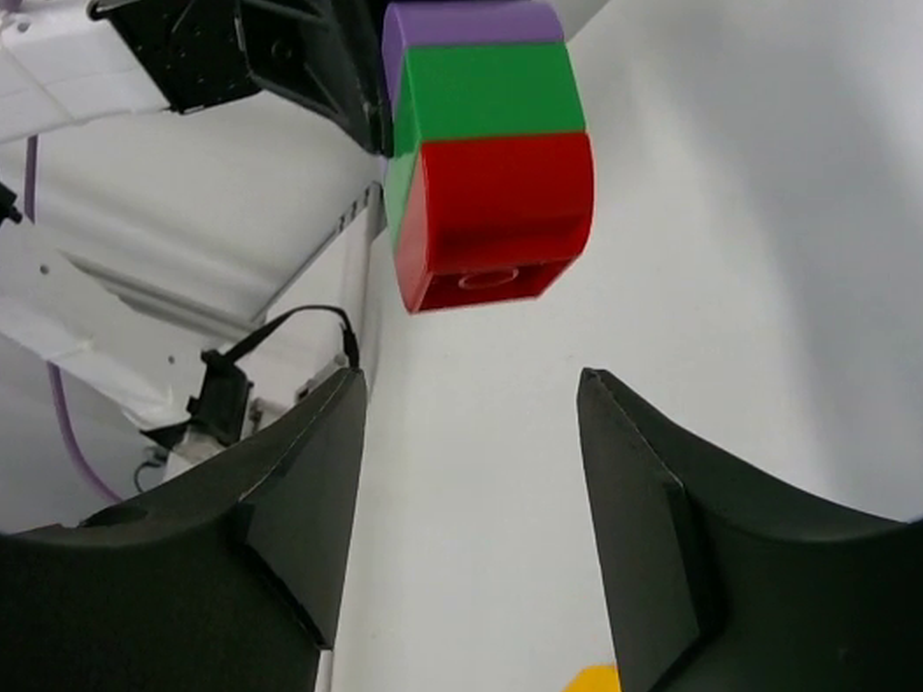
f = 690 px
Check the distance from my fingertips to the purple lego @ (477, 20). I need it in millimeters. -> 74
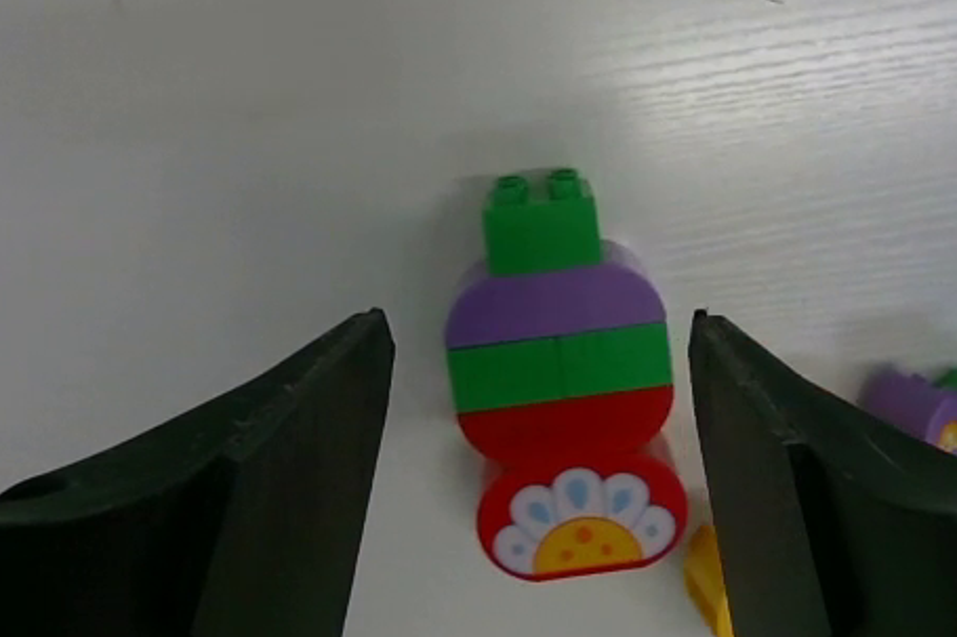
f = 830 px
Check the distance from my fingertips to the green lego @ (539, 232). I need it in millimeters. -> 77
